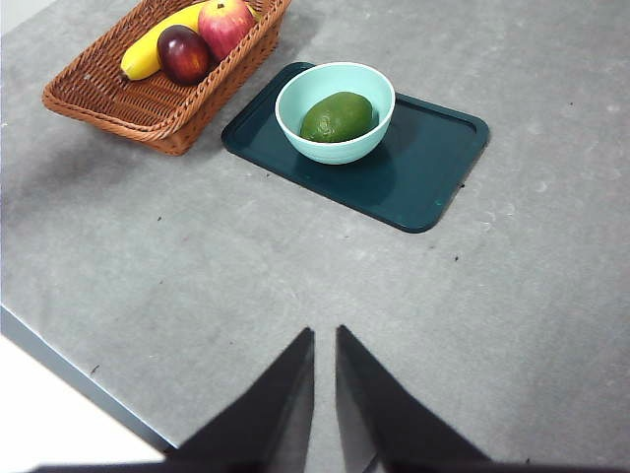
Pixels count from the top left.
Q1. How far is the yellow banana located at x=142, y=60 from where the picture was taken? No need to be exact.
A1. Around 544 mm.

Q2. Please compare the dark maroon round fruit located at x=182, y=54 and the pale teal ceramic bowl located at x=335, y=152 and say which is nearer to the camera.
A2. The pale teal ceramic bowl.

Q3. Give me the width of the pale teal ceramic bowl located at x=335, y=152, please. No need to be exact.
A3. Around 116 mm.

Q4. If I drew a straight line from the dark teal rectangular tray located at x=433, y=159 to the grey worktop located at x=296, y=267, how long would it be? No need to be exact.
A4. Around 184 mm.

